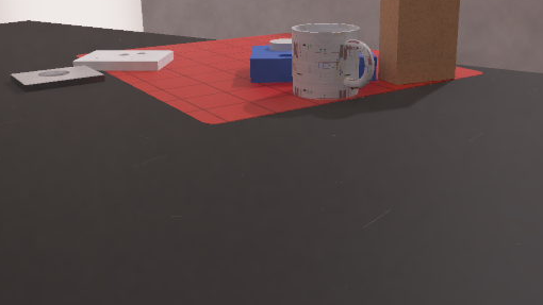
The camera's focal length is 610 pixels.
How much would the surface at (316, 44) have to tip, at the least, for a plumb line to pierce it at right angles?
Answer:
90°
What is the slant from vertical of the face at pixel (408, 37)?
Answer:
0°
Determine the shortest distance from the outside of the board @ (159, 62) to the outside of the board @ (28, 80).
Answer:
0.3 inches
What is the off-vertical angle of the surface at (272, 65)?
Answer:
0°
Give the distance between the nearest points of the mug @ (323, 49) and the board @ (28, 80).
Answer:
9.6 inches
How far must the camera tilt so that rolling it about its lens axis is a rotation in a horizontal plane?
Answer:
71°
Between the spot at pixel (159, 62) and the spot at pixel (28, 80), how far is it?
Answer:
6.7 inches
